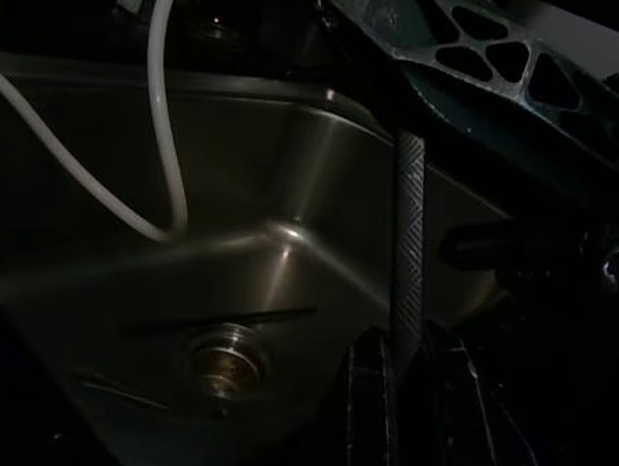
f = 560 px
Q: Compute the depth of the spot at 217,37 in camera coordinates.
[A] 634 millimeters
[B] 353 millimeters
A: A
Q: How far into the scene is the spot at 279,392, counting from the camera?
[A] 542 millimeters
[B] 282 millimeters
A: A
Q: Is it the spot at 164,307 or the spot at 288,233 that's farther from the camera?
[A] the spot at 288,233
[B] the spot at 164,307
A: A
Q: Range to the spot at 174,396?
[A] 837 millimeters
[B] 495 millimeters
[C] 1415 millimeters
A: B
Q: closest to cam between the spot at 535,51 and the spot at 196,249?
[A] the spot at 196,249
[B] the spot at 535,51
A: B
